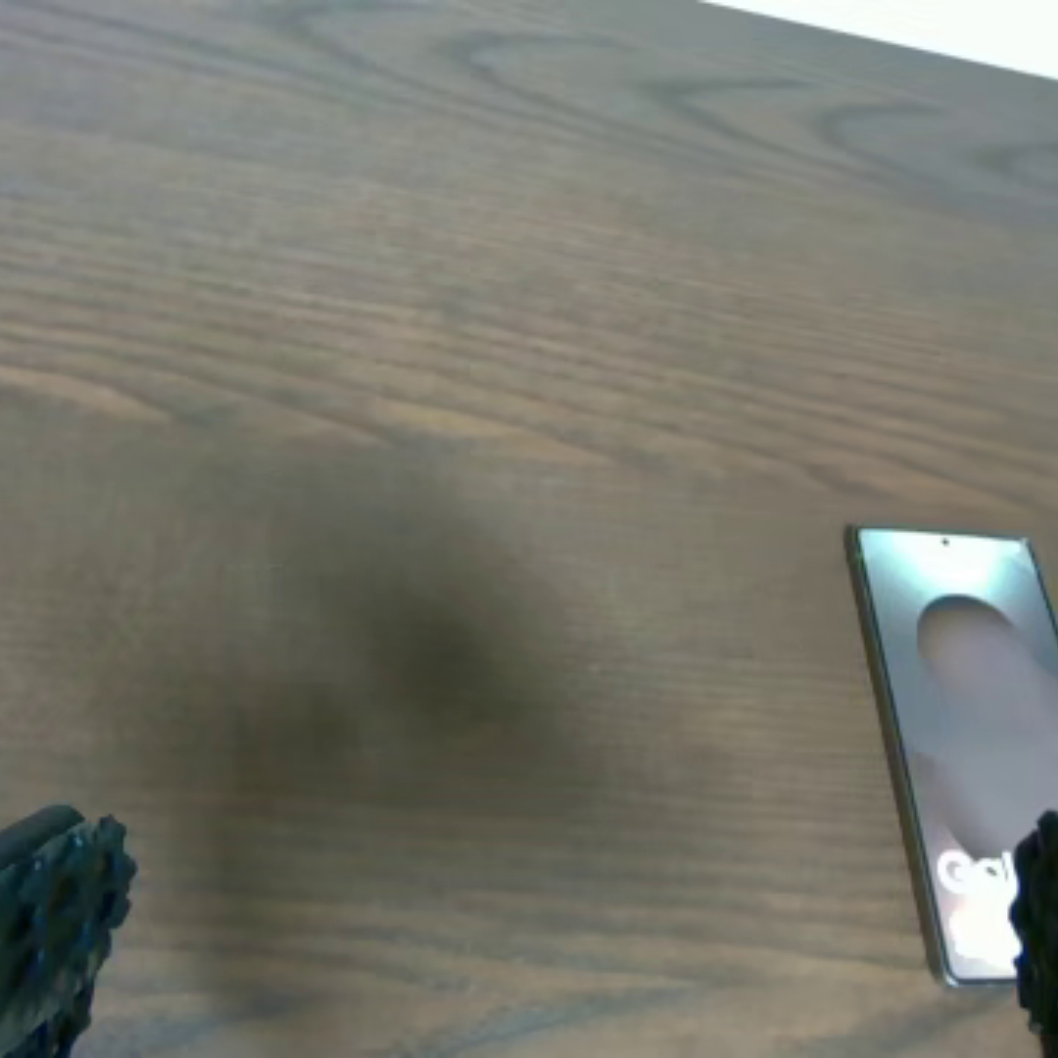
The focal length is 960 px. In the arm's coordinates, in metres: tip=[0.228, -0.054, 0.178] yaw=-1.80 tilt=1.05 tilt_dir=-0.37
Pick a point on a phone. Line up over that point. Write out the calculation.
Phone: pixel (991, 750)
Going straight down, the gripper lands at: (395, 1043)
Error right in the image ≈ 0.196 m
Error up in the image ≈ 0.095 m
Image right, in the arm's axes = (cos(yaw), sin(yaw)) = (cos(-1.80), sin(-1.80)) = (-0.227, -0.974)
Image up, in the arm's axes = (-sin(yaw), cos(yaw)) = (0.974, -0.227)
Move = error right · image right + error up · image up = 0.196 · (-0.227, -0.974) + 0.095 · (0.974, -0.227) = (0.048, -0.212) m
New position = tip + move = (0.228, -0.054) + (0.048, -0.212) = (0.276, -0.266) m
Length of the move = √(0.048² + (-0.212)²) = 0.217 m
Already lined up (within 0.02 m)? 0.217 ≥ 0.02, so no
